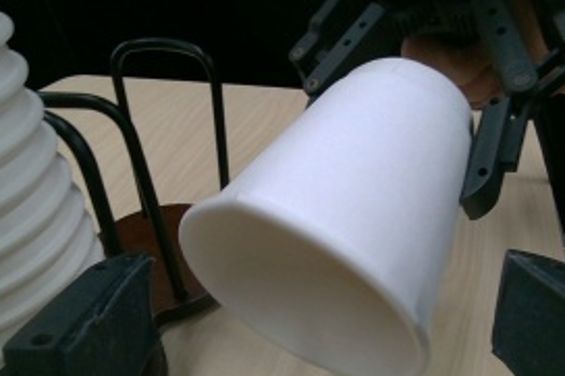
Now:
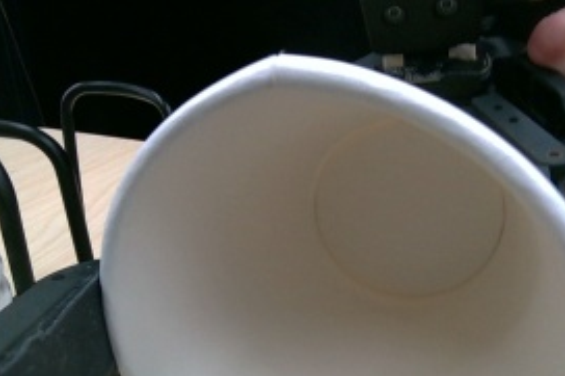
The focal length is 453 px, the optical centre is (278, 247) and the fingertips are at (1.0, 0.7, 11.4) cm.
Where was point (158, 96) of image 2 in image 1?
[198, 48]
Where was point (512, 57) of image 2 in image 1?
out of view
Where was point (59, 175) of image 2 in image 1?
[124, 136]
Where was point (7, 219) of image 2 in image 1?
[92, 182]
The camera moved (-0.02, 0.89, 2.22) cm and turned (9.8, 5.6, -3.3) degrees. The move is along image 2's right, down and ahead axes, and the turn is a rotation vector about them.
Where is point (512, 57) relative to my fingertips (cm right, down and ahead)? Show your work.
In image 1: out of view, so can't triangulate
Depth by eye ≈ 17.0 cm
Right of the camera = (x − centre x) × depth / focal length = (512 − 278) × 17.0 / 453 = 8.8 cm
Down from the camera = (y − centre y) × depth / focal length = (57 − 247) × 17.0 / 453 = -7.1 cm
From the fingertips = (right, down, depth) − fingertips = (8.8, -7.1, 17.0) − (1.0, 0.7, 11.4) = (7.8, -7.8, 5.6) cm
Between the fingers? no
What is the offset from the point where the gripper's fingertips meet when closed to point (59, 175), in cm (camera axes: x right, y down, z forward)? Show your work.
In image 1: (124, 136)
Lens distortion: small
With the camera's turn undone = (124, 136) rotated by (-9.8, -5.6, 3.3) degrees = (83, 203)
Parallax in y = 203 − 175 = 28 px
Pixels from centre = 203 − 247 = -44 px
Depth = (focal length × move down − pixels from centre × move ahead) / parallax = (453 × 0.89 − (-44) × 2.22) / 28 = (403.17 − (-97.68)) / 28 = 500.85 / 28 = 17.9 cm
Right of the camera ≈ -8.8 cm
Down from the camera ≈ -2.9 cm
From the fingertips = (right, down, depth) − fingertips = (-8.8, -2.9, 17.9) − (1.0, 0.7, 11.4) = (-9.8, -3.6, 6.5) cm
Between the fingers? no
